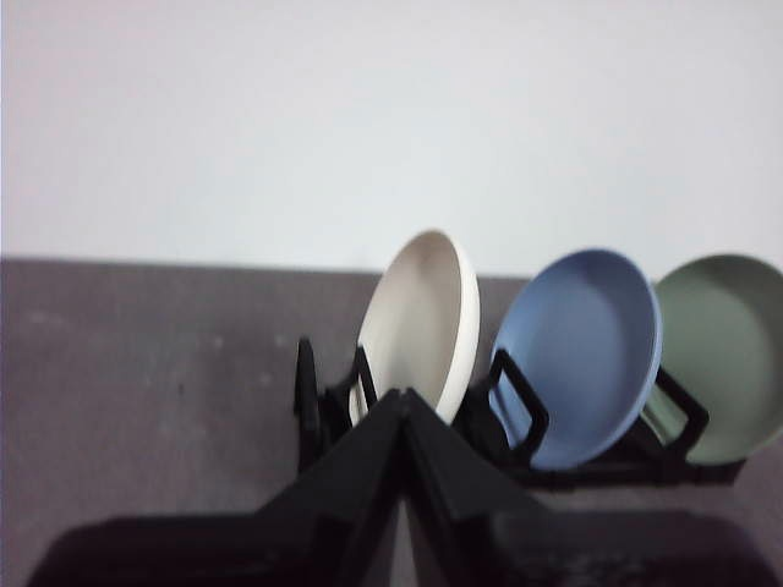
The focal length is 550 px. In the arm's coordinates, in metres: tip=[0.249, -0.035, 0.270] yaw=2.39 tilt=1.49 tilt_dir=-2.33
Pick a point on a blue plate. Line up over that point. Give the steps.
Blue plate: at (585, 357)
Where the gripper would land: below the picture
Error right in the picture ≈ 0.186 m
Error up in the picture ≈ 0.321 m
Picture right, in the arm's axes = (cos(yaw), sin(yaw)) = (cos(2.39), sin(2.39)) = (-0.731, 0.683)
Picture up, in the arm's axes = (-sin(yaw), cos(yaw)) = (-0.683, -0.731)
Move = error right × picture right + error up × picture up = 0.186 × (-0.731, 0.683) + 0.321 × (-0.683, -0.731) = (-0.355, -0.108) m
Target = tip + move = (0.249, -0.035) + (-0.355, -0.108) = (-0.106, -0.143) m
Length of the move = √((-0.355)² + (-0.108)²) = 0.371 m
Lined up before the move (within 0.02 m)? 0.371 ≥ 0.02, so no
